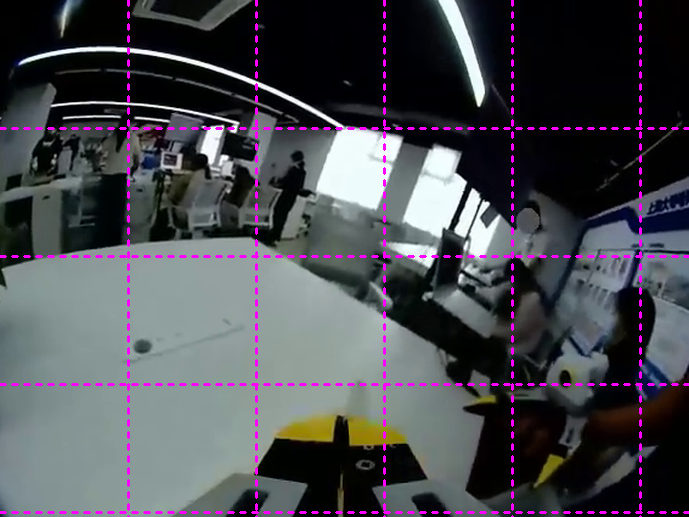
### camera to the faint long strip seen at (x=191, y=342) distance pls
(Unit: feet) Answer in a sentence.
Along the camera's viewing axis, the faint long strip seen at (x=191, y=342) is 1.4 feet out.

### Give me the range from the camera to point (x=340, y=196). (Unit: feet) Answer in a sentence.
The camera's distance to point (x=340, y=196) comes out to 17.0 feet.

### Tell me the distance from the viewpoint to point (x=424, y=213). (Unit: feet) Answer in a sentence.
Point (x=424, y=213) is at a depth of 14.4 feet.

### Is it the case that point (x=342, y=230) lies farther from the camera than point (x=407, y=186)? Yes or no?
No.

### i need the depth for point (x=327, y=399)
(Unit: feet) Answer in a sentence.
The camera's distance to point (x=327, y=399) comes out to 1.3 feet.

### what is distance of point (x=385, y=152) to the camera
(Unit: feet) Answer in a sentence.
The estimated depth of point (x=385, y=152) from the camera is 15.4 feet.

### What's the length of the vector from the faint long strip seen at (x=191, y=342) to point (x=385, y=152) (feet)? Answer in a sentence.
From the faint long strip seen at (x=191, y=342) to point (x=385, y=152) it is 16.3 feet.

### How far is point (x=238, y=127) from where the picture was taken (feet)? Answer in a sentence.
The camera sees point (x=238, y=127) at a depth of 17.7 feet.

